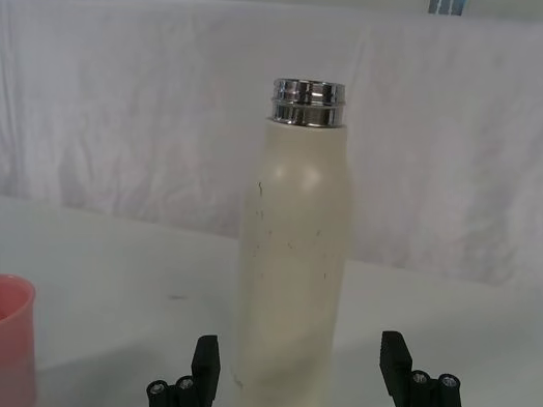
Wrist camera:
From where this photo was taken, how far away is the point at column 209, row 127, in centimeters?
Depth: 59.3 centimeters.
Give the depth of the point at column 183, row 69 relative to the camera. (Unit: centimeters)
Roughly 57.9 centimeters.
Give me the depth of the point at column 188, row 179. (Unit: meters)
Its depth is about 0.628 meters.
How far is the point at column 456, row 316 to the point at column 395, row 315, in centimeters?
~6.6 centimeters
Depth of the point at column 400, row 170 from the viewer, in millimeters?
Maybe 537 millimeters.
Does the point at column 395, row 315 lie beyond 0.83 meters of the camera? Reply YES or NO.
NO
